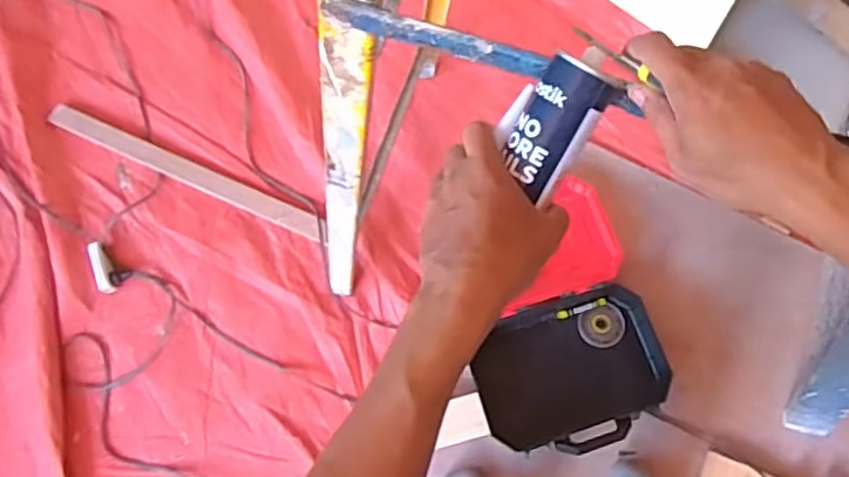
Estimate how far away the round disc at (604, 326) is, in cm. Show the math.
Endpoints: (577, 325), (625, 325)
True size ≈ 9.9 cm
Size in pixels = 625 - 577 = 48 px
Focal length ≈ 680 px
Depth = focal length * true size / size in pixels = 680 * 9.9 / 48 = 140.2 cm
